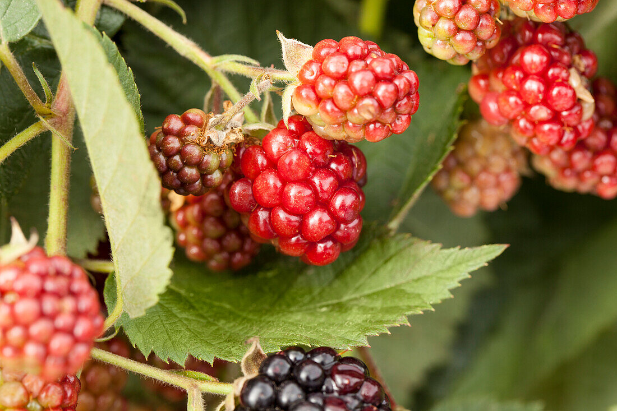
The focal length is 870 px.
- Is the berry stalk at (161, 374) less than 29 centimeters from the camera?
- yes
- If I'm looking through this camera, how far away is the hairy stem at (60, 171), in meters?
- approx. 0.128 meters
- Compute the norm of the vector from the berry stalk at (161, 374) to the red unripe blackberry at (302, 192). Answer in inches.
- approx. 1.3 inches
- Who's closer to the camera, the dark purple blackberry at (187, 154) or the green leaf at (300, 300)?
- the dark purple blackberry
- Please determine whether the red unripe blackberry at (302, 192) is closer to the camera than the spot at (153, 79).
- yes
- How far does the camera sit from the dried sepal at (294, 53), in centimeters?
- approx. 12.7 centimeters
